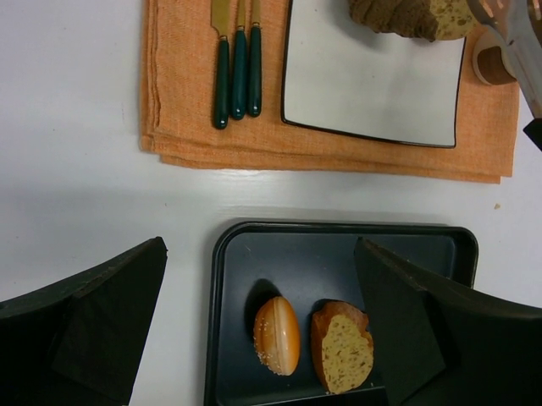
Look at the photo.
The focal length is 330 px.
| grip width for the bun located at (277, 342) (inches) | 1.8 |
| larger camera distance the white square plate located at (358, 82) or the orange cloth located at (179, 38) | white square plate |
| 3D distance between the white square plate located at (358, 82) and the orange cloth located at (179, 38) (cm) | 18.2 |
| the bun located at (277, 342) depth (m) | 0.329 |
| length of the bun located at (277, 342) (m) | 0.079 |
